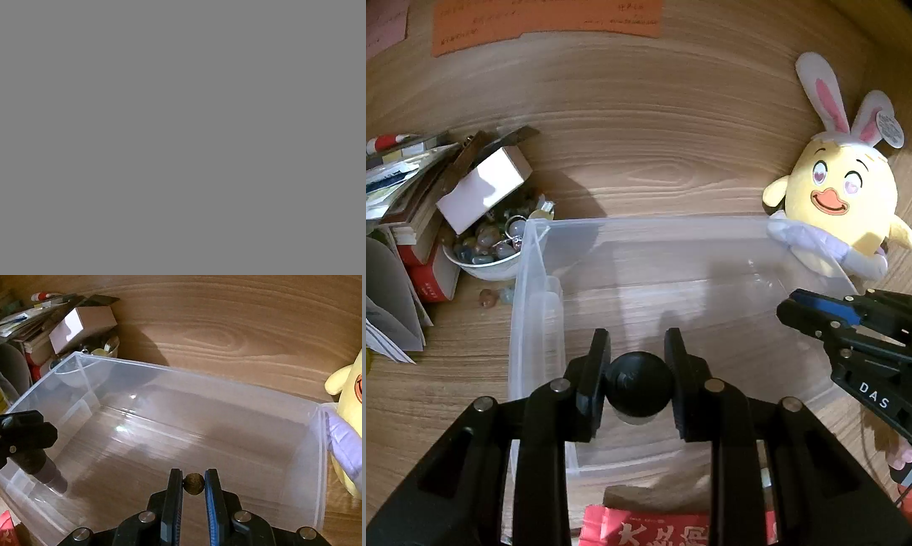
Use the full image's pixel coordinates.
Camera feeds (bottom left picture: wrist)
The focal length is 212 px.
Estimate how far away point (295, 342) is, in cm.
21.3
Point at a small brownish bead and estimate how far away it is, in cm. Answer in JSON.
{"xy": [194, 483], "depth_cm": 12.0}
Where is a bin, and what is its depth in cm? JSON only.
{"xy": [160, 368], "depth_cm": 17.4}
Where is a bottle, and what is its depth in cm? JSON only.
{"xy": [49, 474], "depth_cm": 13.8}
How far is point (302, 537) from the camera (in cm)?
6.1
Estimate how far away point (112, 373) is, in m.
0.203
